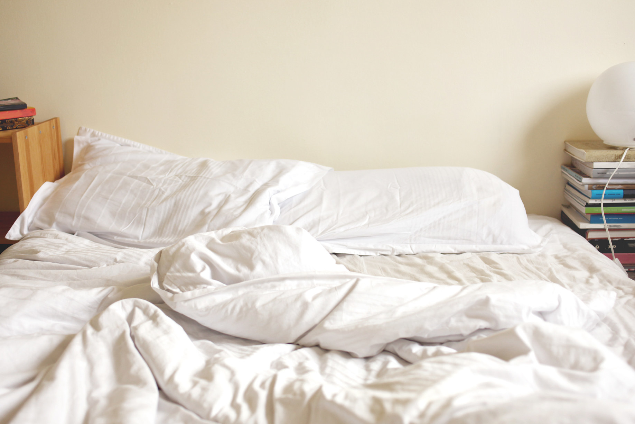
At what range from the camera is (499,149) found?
1881mm

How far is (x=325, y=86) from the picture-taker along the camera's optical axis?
6.04 ft

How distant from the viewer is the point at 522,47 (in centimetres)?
179

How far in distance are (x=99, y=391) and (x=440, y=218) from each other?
3.53 feet

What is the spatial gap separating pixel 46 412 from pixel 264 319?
14.2 inches

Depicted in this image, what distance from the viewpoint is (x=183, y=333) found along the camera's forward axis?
0.83 m

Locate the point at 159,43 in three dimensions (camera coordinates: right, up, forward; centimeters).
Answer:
(-58, 62, 182)

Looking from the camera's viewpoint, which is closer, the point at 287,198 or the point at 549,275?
the point at 549,275

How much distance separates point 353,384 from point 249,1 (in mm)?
1463

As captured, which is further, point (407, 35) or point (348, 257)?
point (407, 35)

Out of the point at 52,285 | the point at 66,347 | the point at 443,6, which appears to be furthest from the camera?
the point at 443,6

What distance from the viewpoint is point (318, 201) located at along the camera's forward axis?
5.11 ft

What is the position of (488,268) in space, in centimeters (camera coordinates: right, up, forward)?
(45, -15, 131)

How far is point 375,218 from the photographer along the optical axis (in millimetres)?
1508

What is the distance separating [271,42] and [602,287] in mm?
1321

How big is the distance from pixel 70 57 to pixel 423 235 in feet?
4.70

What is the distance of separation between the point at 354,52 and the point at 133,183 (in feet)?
2.97

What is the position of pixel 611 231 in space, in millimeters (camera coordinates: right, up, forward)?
(1010, -68, 1710)

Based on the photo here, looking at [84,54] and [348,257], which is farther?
[84,54]

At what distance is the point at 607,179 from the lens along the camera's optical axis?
5.43 ft

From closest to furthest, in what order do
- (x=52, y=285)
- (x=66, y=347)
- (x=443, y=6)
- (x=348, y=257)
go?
(x=66, y=347) → (x=52, y=285) → (x=348, y=257) → (x=443, y=6)

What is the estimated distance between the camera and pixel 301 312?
878 mm

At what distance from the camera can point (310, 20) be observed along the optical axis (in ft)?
5.86
